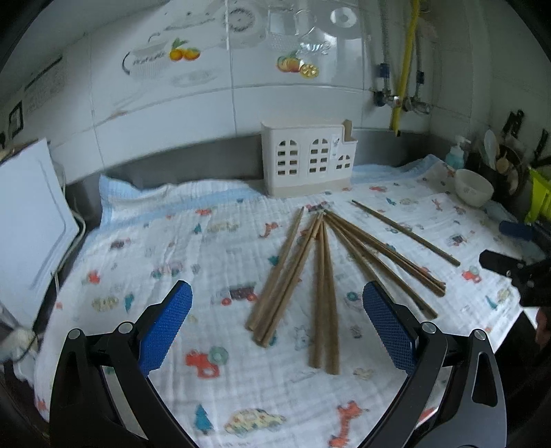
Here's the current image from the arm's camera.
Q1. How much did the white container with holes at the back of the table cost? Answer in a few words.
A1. Can't tell from the photo.

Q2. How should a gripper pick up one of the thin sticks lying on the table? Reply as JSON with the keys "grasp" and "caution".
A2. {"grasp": "close the fingers across the stick's narrow width, near its middle", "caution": "avoid knocking the neighbouring sticks"}

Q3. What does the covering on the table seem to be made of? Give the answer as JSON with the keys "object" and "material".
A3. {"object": "table covering", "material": "patterned fabric"}

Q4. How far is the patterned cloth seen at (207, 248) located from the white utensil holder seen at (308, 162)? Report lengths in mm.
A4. 236 mm

